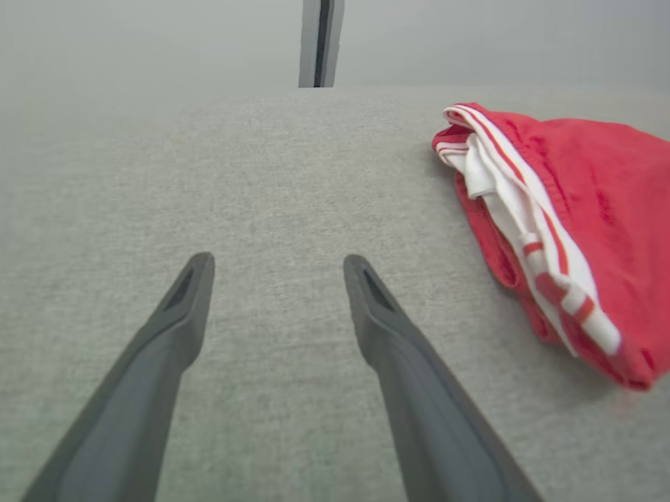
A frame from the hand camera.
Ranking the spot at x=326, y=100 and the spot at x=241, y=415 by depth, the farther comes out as the spot at x=326, y=100.
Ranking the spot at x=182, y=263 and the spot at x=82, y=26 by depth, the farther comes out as the spot at x=82, y=26.
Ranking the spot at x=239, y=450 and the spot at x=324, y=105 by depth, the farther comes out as the spot at x=324, y=105.
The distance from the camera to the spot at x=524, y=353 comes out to 0.14 m.
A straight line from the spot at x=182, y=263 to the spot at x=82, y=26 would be 0.56 m long.
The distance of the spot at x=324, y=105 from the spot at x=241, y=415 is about 0.26 m.
